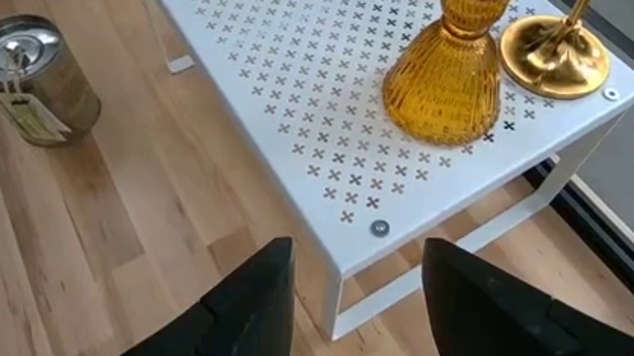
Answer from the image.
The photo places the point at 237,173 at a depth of 443 mm.
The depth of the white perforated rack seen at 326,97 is 292 mm.
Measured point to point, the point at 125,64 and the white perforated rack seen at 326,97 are 306 mm apart.
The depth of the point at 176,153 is 454 mm.
